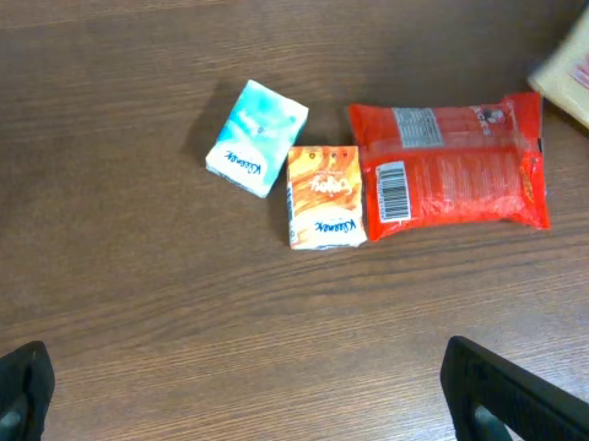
In reality, the barcode is 2 centimeters wide.
The red bag sits 29 centimeters from the camera.
Measured end to end, the barcode is approximately 4 centimeters.
